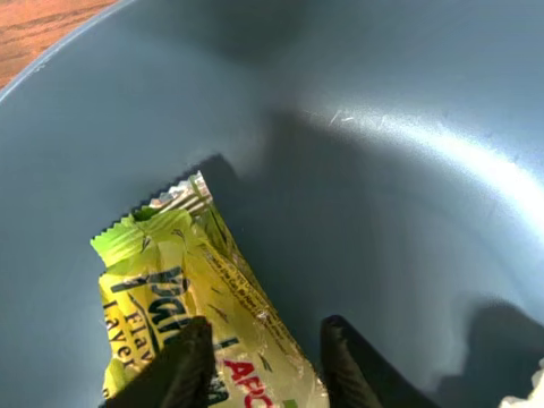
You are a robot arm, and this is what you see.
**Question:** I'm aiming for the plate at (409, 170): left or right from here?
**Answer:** right

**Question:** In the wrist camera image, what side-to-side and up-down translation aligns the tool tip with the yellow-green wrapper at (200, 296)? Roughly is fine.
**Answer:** left 15mm; up 12mm

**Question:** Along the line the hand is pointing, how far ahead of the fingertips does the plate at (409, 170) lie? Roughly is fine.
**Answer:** 27mm

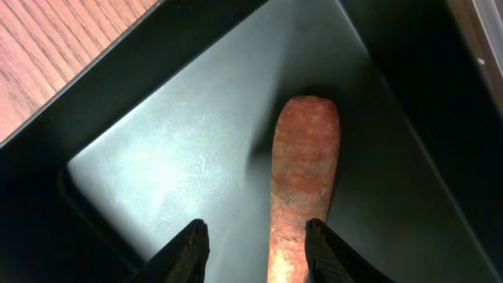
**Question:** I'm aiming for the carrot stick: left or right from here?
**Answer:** right

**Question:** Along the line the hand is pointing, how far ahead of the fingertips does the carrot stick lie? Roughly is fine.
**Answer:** 13mm

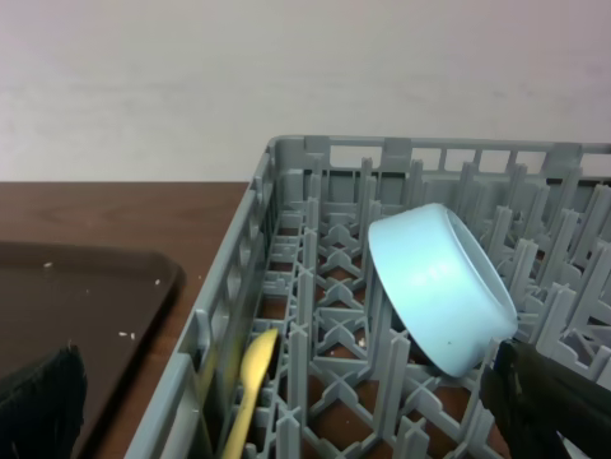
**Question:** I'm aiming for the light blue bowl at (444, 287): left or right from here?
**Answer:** right

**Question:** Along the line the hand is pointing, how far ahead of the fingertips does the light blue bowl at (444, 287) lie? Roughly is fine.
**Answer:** 131mm

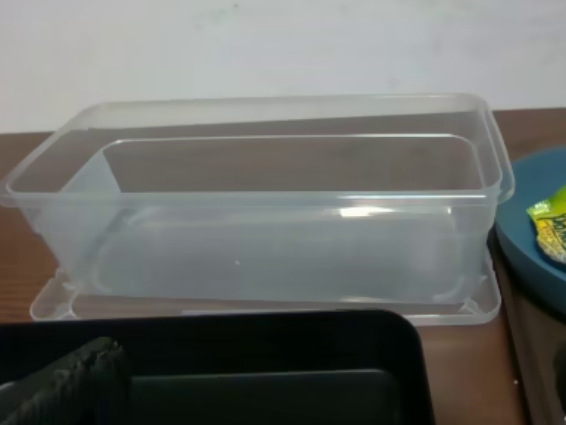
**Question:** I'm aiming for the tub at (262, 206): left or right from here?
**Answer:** left

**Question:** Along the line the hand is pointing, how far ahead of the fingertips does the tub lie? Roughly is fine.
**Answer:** 170mm

